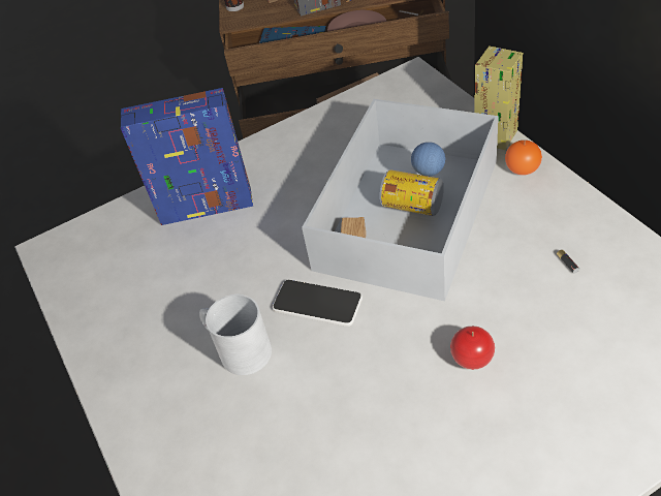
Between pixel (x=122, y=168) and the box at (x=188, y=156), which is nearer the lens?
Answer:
The box at (x=188, y=156).
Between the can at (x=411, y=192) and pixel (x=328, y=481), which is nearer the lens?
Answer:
Pixel (x=328, y=481).
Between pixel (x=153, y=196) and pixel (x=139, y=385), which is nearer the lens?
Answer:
Pixel (x=139, y=385).
